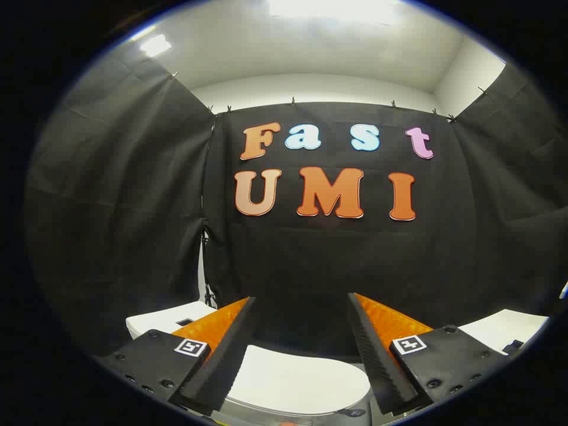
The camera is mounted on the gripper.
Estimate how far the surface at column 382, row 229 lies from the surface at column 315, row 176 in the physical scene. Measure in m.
0.523
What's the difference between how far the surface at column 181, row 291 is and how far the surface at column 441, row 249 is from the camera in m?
0.262
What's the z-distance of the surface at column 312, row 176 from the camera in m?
1.116
